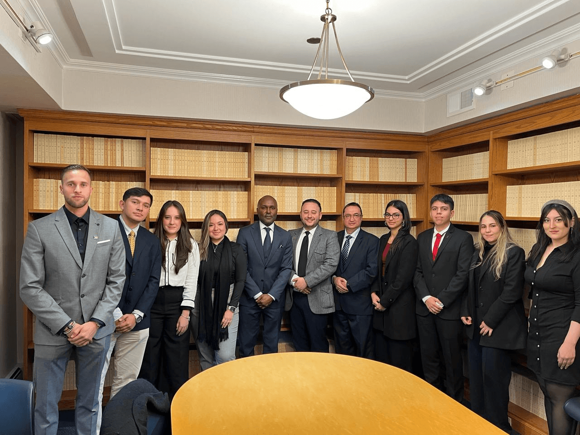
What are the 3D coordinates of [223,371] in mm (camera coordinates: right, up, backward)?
(-347, -804, -2207)

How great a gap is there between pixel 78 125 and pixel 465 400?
426cm

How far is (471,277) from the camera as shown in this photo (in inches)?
131

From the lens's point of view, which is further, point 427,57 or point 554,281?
point 427,57

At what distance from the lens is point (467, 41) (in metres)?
3.18

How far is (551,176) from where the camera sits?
3645mm

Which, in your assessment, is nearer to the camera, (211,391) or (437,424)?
(437,424)

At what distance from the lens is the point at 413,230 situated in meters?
4.84

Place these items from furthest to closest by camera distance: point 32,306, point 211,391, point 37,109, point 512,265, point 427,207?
point 427,207 → point 37,109 → point 512,265 → point 32,306 → point 211,391

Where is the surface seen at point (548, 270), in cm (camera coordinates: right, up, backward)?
(167, -34, -273)

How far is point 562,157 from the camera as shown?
3.31 m

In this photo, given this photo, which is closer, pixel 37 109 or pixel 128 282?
pixel 128 282

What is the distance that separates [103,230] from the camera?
2.67 meters

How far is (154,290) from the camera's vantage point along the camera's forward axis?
3164 millimetres

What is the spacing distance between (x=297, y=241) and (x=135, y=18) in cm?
228

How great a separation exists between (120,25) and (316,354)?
2.57 m

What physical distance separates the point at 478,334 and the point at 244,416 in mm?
2314

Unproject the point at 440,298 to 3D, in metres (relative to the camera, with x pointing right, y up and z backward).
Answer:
(1.22, -0.66, -3.43)

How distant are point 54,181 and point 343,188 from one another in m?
2.79

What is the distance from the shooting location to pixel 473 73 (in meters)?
3.76

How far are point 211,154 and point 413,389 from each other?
9.93 ft

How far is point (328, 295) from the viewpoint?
3908 millimetres

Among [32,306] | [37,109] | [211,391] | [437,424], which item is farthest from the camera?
[37,109]
